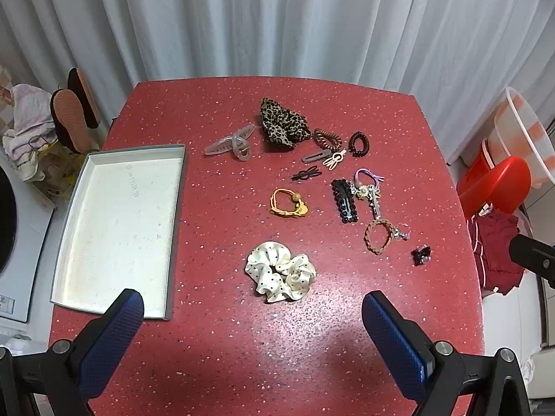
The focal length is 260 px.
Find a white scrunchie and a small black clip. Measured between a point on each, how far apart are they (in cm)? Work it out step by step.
White scrunchie: pixel (294, 275), depth ≈ 33.0 cm
Small black clip: pixel (310, 172), depth ≈ 43.9 cm
Offset in the image plane ≈ 15.9 cm
Depth offset = 43.9 − 33.0 = 10.9 cm
Straight-line distance = √(offset in the image plane² + depth offset²) = √(15.9² + 10.9²) = 19.3 cm
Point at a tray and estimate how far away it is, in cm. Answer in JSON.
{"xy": [118, 241], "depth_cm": 38.3}
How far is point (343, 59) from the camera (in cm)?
66.5
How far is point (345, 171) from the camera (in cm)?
44.4
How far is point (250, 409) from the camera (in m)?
0.277
